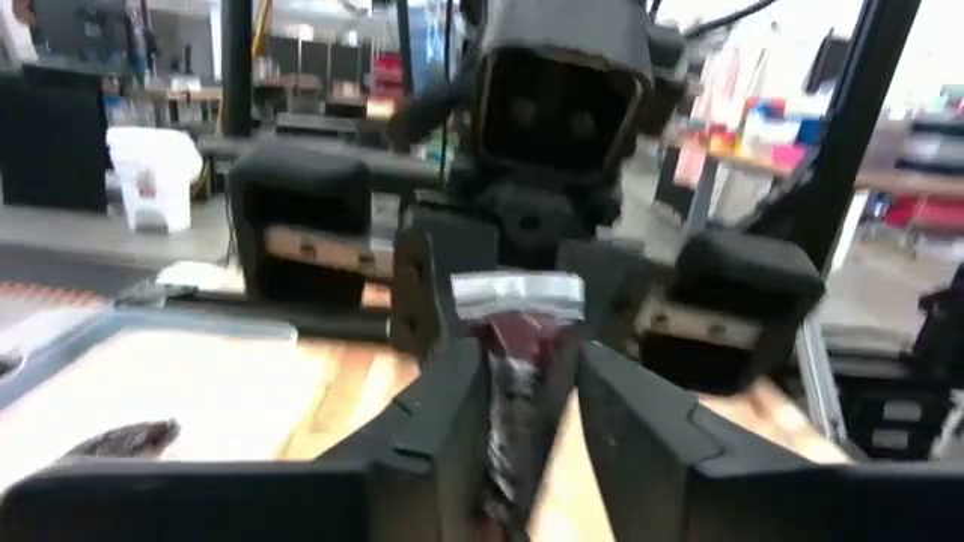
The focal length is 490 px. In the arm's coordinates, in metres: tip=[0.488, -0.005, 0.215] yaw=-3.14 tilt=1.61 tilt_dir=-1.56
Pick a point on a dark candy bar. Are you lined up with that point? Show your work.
Dark candy bar: pixel (517, 362)
Where the gripper would land, going straight down: (531, 360)
Error right in the image ≈ -0.003 m
Error up in the image ≈ 0.001 m
Image right, in the arm's axes = (cos(yaw), sin(yaw)) = (cos(-3.14), sin(-3.14)) = (-1.000, -0.002)
Image up, in the arm's axes = (-sin(yaw), cos(yaw)) = (0.002, -1.000)
Move = error right × image right + error up × image up = -0.003 × (-1.000, -0.002) + 0.001 × (0.002, -1.000) = (0.003, -0.001) m
New position = tip + move = (0.488, -0.005) + (0.003, -0.001) = (0.491, -0.006) m
Length of the move = √(0.003² + (-0.001)²) = 0.003 m
Lined up (within 0.02 m)? 0.003 < 0.02, so yes
